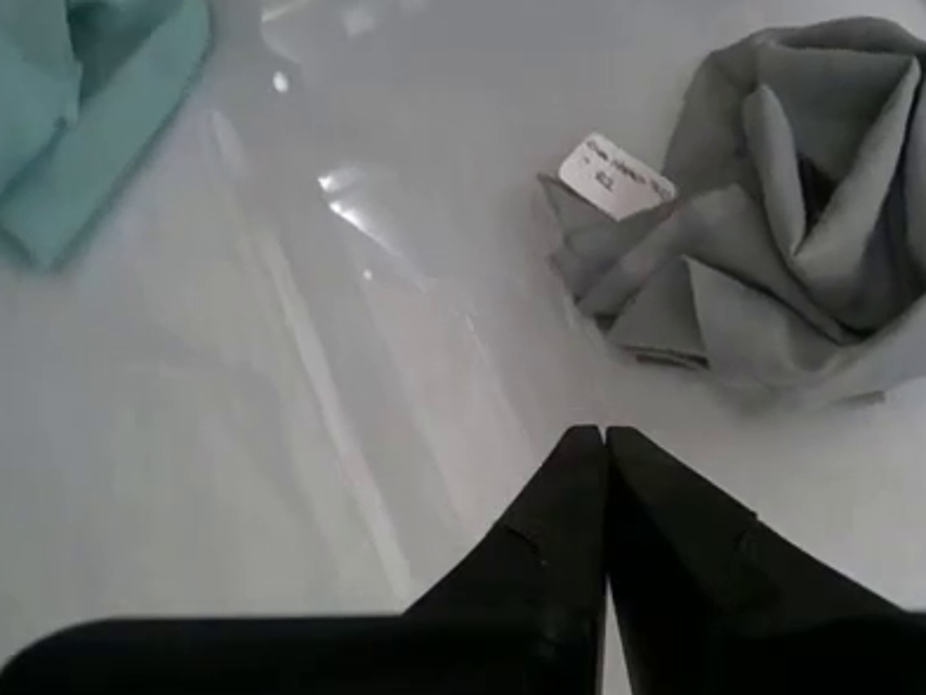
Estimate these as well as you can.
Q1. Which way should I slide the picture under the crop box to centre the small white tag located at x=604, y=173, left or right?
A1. left

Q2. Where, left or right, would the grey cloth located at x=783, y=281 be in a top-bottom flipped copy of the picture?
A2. right

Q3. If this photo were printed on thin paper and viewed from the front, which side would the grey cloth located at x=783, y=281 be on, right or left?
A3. right

